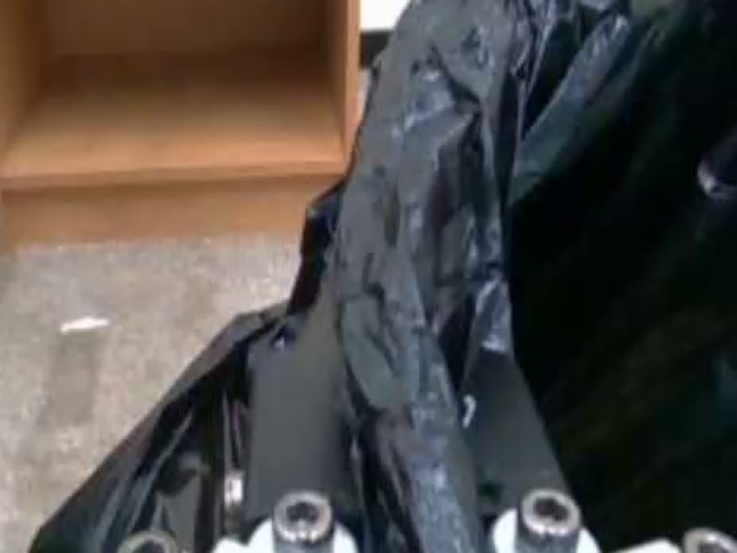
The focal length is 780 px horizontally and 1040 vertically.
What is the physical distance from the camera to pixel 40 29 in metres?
0.98

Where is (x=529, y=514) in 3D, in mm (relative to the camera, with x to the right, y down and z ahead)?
(19, 21, 92)

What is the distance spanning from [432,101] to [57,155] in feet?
2.64

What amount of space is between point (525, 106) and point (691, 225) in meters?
0.08

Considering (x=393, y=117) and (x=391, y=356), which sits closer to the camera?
(x=391, y=356)

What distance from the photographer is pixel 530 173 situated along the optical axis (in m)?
0.14

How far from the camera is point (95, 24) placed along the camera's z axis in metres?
1.05

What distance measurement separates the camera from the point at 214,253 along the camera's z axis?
2.763 ft

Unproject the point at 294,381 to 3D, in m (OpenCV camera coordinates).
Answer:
(-0.011, 0.012, 0.114)

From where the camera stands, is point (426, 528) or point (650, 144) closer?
point (426, 528)

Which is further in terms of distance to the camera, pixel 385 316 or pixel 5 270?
pixel 5 270

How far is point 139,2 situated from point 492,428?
3.418 ft

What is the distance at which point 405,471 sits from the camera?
9.2cm

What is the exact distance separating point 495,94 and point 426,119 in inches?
0.45

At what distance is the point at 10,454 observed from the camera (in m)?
0.61

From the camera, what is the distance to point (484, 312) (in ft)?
0.39

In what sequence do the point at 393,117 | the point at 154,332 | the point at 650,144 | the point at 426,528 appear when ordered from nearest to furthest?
the point at 426,528, the point at 393,117, the point at 650,144, the point at 154,332

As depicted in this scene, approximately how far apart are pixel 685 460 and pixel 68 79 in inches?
36.75

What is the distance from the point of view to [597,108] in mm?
137

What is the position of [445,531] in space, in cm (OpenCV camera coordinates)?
(0.9, 2.2, 8.8)

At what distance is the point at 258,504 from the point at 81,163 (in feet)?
2.62

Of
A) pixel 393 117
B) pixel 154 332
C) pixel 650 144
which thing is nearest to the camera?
pixel 393 117

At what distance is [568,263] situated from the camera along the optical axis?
0.603 feet
